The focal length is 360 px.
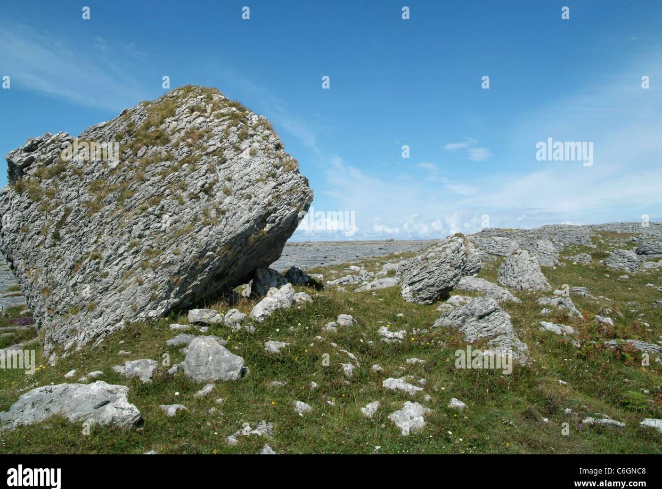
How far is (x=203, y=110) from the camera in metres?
19.3

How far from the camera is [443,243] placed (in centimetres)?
2426

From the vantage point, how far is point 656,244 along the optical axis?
4116 centimetres

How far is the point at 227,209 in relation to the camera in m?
17.1

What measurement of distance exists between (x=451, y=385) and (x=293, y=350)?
5732mm

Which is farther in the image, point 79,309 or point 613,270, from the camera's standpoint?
point 613,270

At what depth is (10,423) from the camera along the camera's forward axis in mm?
9118

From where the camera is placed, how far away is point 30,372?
13.4 metres

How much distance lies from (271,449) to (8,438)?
20.9 ft

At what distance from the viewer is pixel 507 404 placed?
11460 millimetres

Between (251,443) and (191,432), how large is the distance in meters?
1.67

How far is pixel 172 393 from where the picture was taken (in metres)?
11.2

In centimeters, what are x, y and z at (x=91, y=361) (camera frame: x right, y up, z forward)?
(-913, -445, 1352)

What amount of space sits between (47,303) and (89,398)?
8674 millimetres

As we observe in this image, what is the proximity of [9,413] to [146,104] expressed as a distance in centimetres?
1591

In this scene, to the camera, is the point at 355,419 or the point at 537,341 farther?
the point at 537,341

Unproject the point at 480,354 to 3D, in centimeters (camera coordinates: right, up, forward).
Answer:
(581, -427, 1400)

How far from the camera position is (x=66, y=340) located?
1496 cm

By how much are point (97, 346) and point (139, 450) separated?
7761 millimetres

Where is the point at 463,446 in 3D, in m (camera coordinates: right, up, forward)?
(3.41, -5.19, 9.26)

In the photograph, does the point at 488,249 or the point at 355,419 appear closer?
the point at 355,419
